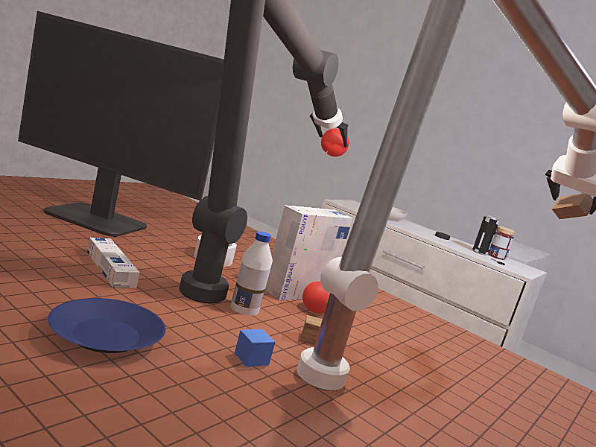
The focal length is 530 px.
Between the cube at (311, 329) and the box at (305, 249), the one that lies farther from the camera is the box.
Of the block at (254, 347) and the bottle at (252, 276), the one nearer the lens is the block.
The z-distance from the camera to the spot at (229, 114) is 96 cm.
